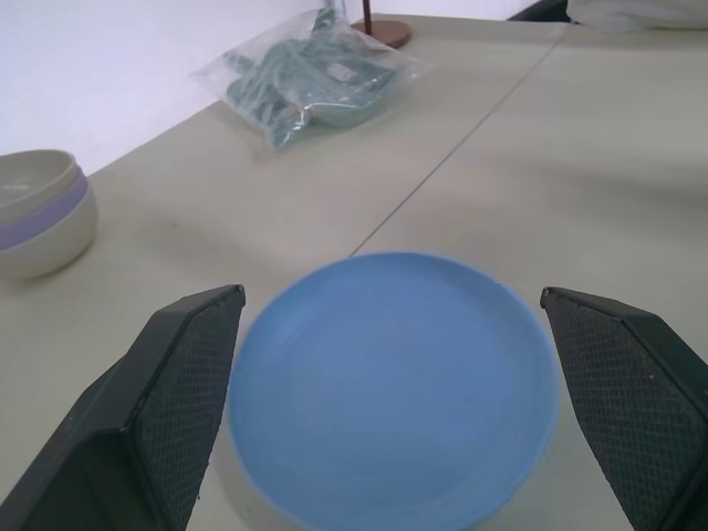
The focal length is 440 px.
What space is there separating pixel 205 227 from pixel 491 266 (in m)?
0.27

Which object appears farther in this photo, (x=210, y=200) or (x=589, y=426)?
(x=210, y=200)

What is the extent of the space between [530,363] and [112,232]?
0.42 m

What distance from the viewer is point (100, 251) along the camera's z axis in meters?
0.43

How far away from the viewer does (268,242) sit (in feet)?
1.29

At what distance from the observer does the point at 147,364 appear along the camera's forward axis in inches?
2.56

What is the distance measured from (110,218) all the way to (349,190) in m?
0.27

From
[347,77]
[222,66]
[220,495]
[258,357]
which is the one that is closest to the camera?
[220,495]

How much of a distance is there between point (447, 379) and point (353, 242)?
155mm

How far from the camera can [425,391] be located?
10.11 inches

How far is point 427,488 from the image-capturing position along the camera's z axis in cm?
21.6

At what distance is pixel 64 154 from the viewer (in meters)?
0.41

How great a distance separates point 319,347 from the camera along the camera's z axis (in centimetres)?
29.1

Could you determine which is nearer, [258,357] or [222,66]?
[258,357]

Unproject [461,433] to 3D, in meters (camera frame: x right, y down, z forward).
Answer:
(0.058, 0.089, 0.234)

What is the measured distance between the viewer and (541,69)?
0.57 m

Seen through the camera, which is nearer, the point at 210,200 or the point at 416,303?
the point at 416,303

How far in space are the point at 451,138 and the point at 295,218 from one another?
0.646ft

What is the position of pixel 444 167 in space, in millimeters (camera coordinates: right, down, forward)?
(90, -100, 437)

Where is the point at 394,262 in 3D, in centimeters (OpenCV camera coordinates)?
(2.9, -0.3, 31.9)

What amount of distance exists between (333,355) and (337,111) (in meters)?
0.32

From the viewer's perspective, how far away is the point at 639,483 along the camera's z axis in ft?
0.23

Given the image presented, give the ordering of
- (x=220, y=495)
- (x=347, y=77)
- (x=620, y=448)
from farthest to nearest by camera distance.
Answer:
(x=347, y=77), (x=220, y=495), (x=620, y=448)
